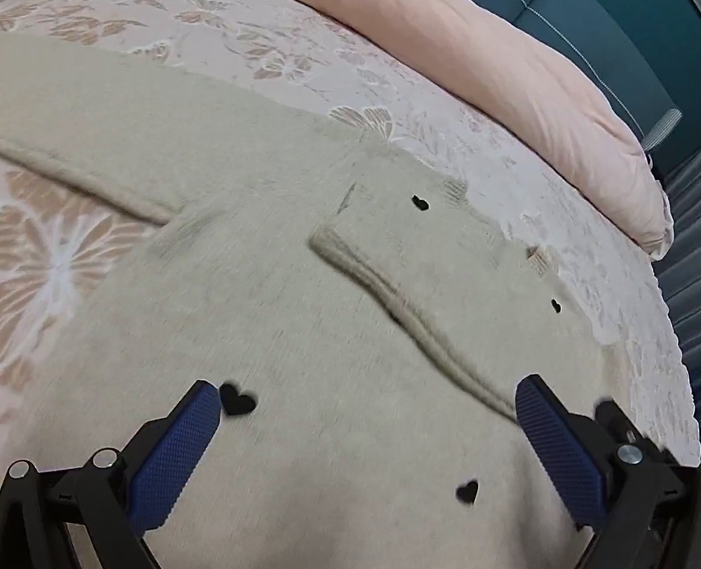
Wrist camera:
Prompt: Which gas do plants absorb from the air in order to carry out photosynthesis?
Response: Plants absorb carbon dioxide from the air to carry out photosynthesis.

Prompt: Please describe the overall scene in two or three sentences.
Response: A pale knitted sweater decorated with small black hearts is spread out on a patterned fabric surface, with one sleeve folded across its body. A long, pale pink bundle of fabric lies behind it, near a dark teal surface. The two blue-padded jaws of a gripper are visible at the lower edge of the view.

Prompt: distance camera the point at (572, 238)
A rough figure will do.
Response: 24 in.

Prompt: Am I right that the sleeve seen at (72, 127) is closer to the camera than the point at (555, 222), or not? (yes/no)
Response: Yes.

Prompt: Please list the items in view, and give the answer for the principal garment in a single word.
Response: Sweater

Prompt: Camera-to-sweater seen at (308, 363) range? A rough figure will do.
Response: 8 in.

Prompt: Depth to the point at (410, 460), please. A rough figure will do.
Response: 8 in.

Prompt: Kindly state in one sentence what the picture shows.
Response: The picture shows a robotic gripper positioned above a light-coloured sweater with black hearts, which is partly folded on a patterned bed covering.

